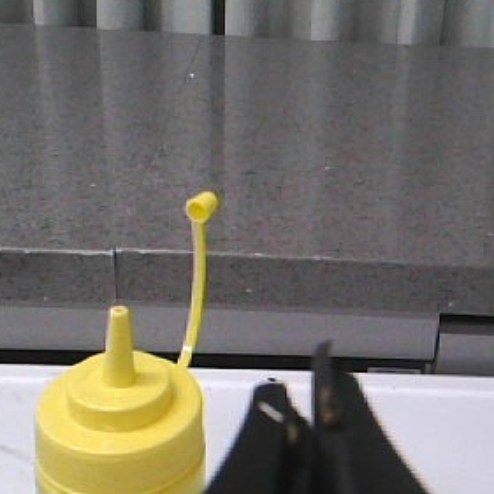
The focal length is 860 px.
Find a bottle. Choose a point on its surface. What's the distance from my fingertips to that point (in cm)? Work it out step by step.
Where the fingertips would meet: at (313, 446), depth ≈ 11.7 cm
Bottle: at (118, 421), depth ≈ 30.3 cm
Forward = object depth − fingertip depth = 30.3 − 11.7 = 18.6 cm
Right of the fingertips ≈ -6.3 cm
Down from the fingertips ≈ 4.2 cm
Straight-line distance = √(forward² + right² + down²) = √(18.6² + (-6.3)² + 4.2²) = 20.1 cm
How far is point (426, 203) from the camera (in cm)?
67.2
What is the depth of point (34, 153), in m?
0.729
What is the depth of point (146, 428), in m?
0.307
